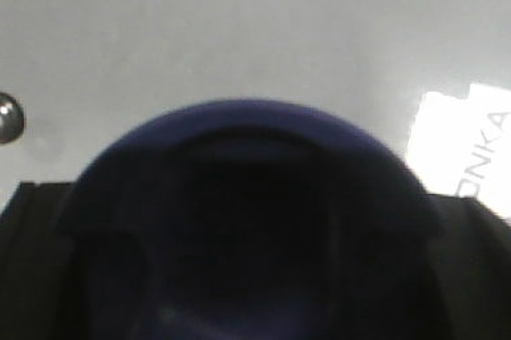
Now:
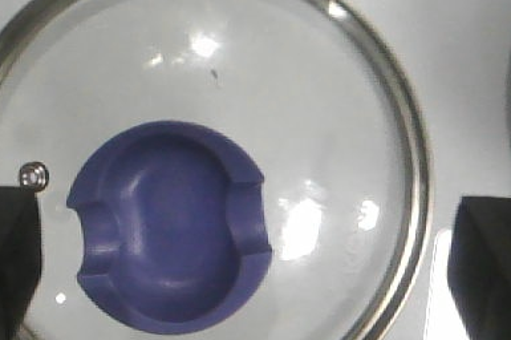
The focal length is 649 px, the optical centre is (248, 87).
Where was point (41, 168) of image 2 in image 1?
[10, 104]
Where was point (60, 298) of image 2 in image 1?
hidden
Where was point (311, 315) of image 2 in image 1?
hidden
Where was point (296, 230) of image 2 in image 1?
hidden
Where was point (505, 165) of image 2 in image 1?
out of view
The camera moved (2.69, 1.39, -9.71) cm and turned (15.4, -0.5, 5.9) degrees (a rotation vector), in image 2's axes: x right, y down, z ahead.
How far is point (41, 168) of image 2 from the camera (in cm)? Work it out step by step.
Match in image 1: (10, 104)
Lens distortion: small
Without the rotation = (10, 104) rotated by (-15.4, 0.5, -5.9) degrees = (17, 309)
Shift in y = 309 - 168 = 141 px
Pixels from centre = 309 - 87 = 222 px
Depth = (focal length · move down - pixels from centre · move ahead) / shift = (649 · 1.39 - 222 · (-9.71)) / 141 = (902.11 - (-2155.62)) / 141 = 3057.73 / 141 = 21.7 cm
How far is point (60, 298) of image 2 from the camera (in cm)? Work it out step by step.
Match in image 1: hidden, so can't triangulate
Estimated depth ≈ 24.0 cm
